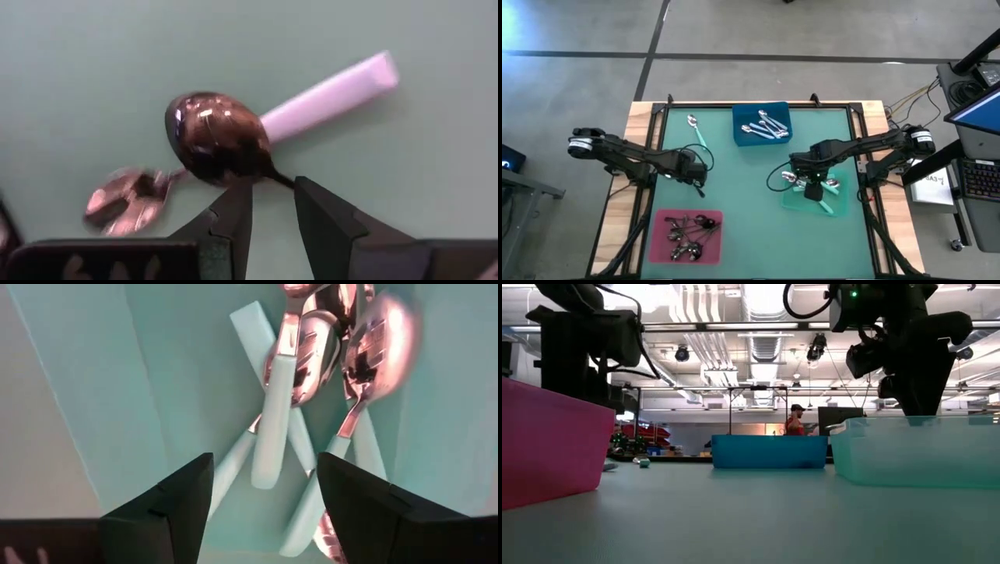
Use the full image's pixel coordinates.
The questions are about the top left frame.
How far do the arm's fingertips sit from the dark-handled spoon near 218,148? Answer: 1.2in
